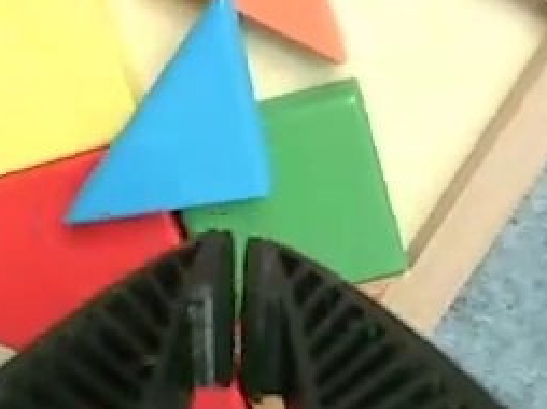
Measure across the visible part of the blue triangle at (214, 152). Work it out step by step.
Real size ~ 2.5 cm
Opposite edges: (140, 101), (268, 189)
Size in the image = sqrt((268 - 140)**2 + (189 - 101)**2) = 155 px
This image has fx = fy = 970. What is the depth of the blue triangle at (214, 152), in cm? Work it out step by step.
Depth = focal length * real size / size in the image = 970 * 2.5 / 155 = 15.6 cm
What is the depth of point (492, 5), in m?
0.162
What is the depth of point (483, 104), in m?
0.169
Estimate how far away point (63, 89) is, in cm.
16.1
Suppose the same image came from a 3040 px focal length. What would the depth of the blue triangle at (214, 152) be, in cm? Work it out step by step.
Depth = focal length * real size / size in the image = 3040 * 2.5 / 155 = 49.0 cm
